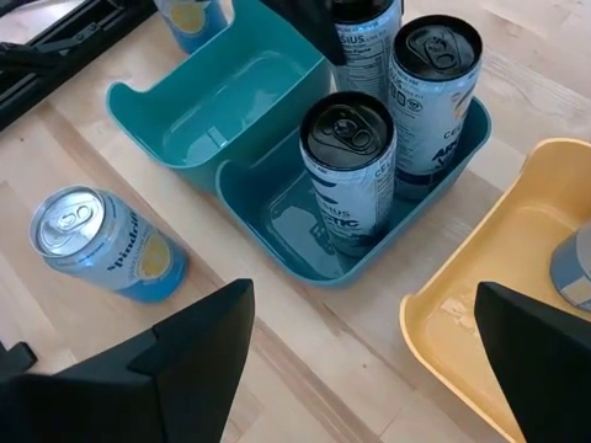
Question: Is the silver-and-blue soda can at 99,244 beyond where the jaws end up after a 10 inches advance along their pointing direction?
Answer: No.

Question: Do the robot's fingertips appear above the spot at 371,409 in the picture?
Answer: Yes.

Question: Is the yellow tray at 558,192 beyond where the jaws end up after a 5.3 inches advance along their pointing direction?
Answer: Yes.

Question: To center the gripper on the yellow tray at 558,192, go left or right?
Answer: I'd say right.

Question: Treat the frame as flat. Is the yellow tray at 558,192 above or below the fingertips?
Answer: The yellow tray at 558,192 appears above the fingertips in the frame.

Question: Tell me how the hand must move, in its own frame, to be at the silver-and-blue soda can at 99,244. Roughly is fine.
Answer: Shift 6 inches to the left, 2 inches down and 6 inches forward.

